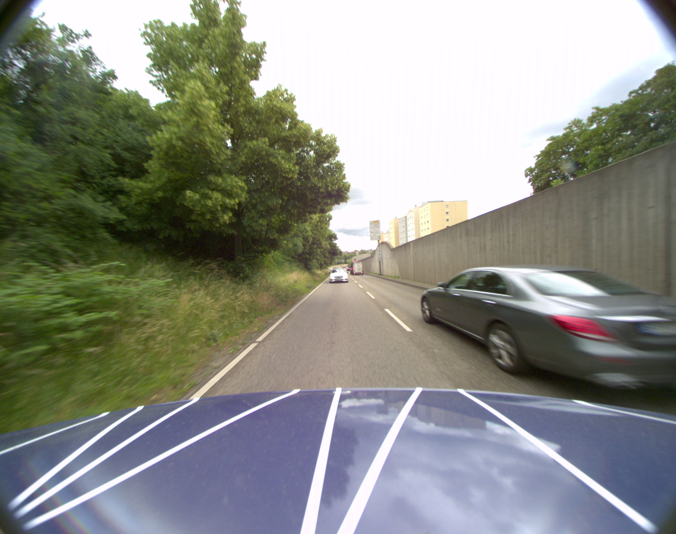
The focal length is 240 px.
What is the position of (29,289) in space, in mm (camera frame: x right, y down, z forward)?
(-4538, 284, 3480)

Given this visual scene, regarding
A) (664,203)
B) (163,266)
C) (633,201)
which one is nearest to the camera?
(664,203)

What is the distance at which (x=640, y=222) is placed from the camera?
14.7 feet

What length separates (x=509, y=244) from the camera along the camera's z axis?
8.00 m

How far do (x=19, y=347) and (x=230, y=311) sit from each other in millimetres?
4135

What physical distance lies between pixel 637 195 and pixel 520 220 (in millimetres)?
2951

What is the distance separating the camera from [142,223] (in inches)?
298

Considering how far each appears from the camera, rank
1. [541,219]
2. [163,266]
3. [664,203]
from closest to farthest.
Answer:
[664,203]
[541,219]
[163,266]

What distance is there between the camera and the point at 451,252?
12393 mm

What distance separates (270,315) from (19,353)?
566 centimetres

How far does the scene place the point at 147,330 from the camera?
4.42 m

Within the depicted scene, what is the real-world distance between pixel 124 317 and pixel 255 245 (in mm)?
9411

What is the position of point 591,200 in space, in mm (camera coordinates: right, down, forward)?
(5657, -1549, 5333)

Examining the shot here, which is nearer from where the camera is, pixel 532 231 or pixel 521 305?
pixel 521 305

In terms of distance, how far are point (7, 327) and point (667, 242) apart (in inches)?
370

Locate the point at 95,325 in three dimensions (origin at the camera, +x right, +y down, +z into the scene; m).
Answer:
(-3.83, 0.87, 3.73)

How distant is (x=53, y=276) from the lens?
4533mm

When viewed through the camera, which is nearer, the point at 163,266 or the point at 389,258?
the point at 163,266

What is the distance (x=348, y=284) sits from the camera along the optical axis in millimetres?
20822

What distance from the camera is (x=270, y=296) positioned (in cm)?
1002

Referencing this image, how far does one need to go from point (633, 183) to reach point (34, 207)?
1136cm

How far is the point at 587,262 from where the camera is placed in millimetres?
5492

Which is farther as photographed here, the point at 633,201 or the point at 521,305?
the point at 633,201
